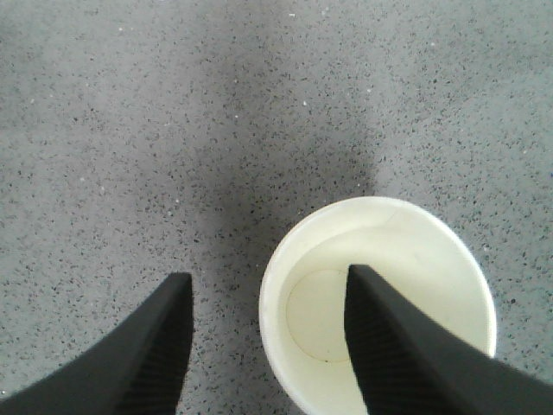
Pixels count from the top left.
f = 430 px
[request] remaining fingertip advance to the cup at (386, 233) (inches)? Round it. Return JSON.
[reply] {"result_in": 3}
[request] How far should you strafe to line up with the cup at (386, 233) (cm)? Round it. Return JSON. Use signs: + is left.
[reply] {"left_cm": -5}
